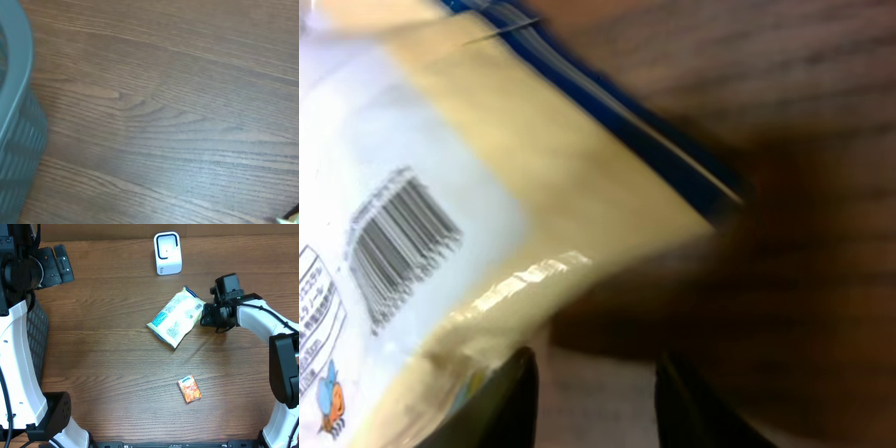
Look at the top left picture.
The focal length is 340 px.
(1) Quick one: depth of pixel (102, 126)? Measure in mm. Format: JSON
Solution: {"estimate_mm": 500}
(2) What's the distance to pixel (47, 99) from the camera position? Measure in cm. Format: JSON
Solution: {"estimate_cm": 50.4}
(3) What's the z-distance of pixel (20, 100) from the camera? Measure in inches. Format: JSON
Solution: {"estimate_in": 8.6}
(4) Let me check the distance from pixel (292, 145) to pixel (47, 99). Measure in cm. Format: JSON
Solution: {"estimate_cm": 36.8}
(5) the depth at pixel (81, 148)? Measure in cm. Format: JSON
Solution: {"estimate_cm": 49.0}
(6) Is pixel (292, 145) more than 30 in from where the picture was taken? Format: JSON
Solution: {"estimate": false}
